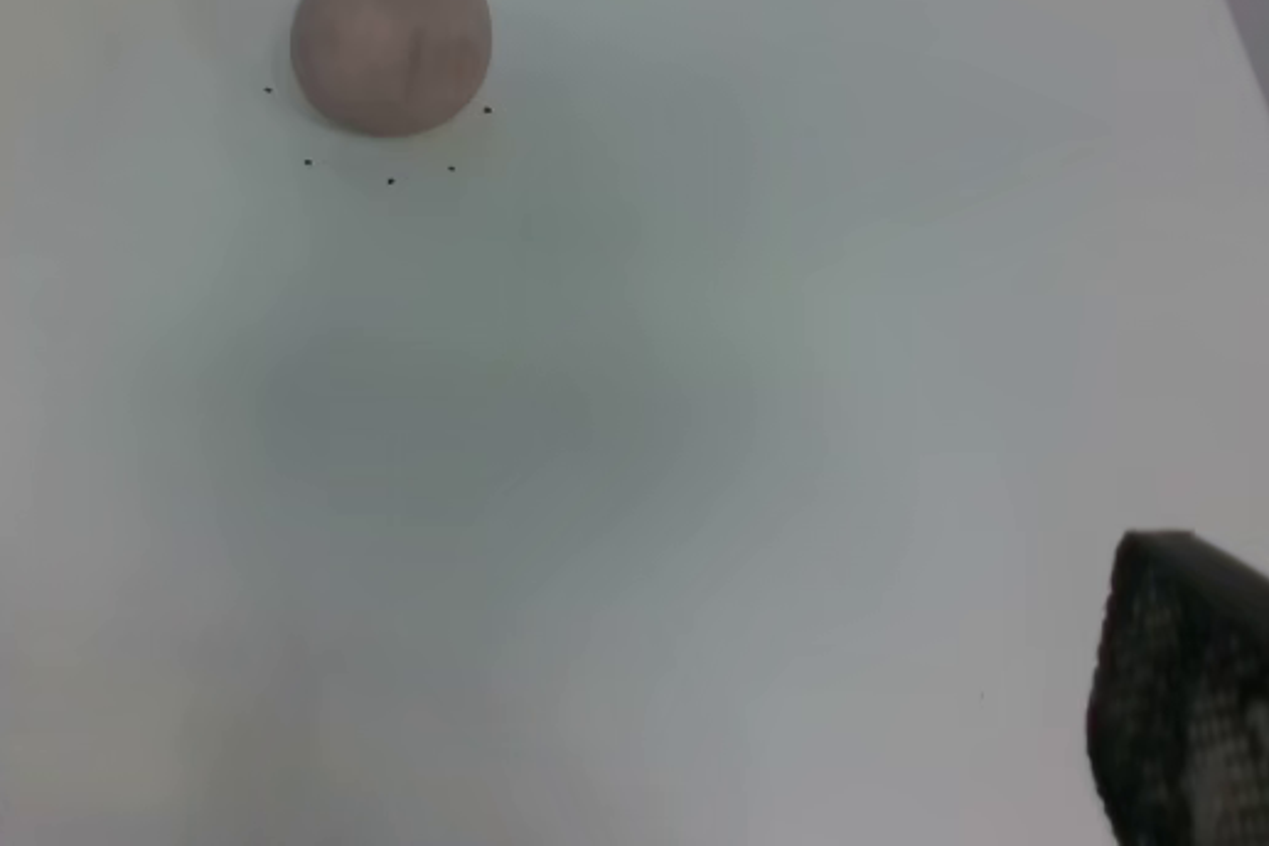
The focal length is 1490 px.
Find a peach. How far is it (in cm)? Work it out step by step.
Position in the image: (389, 38)
Edges: (291, 35), (490, 35)
Apparent span = 490 − 291 = 199 px
True span ≈ 6.5 cm
Depth = focal length × true span ÷ apparent span = 1490 × 6.5 ÷ 199 = 48.7 cm
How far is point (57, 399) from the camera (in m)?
0.433
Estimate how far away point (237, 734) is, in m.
0.369
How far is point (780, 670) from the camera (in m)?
0.384
